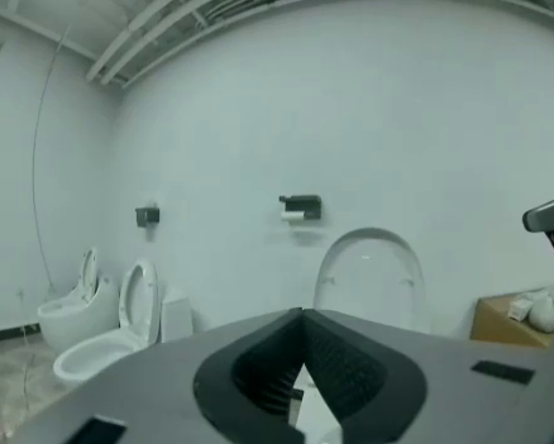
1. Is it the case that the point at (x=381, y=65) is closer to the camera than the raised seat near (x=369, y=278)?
No.
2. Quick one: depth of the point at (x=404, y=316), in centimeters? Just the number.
51.3
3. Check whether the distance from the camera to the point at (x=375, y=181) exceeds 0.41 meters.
Yes.
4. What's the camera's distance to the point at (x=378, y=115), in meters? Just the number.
0.760
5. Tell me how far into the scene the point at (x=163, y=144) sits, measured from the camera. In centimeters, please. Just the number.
136.8
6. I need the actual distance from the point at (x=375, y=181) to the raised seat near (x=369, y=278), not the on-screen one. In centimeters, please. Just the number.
43.8
